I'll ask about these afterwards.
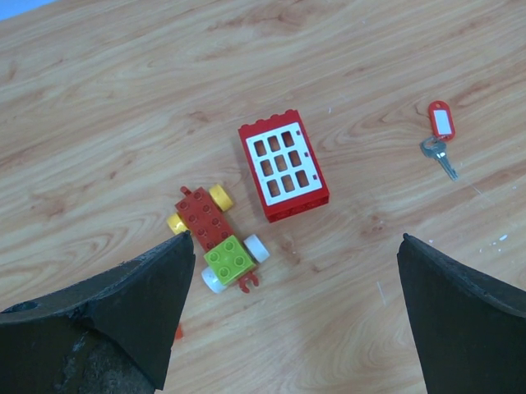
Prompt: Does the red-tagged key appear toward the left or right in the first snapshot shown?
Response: Right

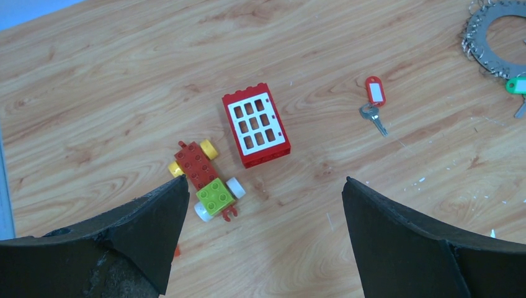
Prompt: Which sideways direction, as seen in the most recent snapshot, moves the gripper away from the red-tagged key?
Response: Left

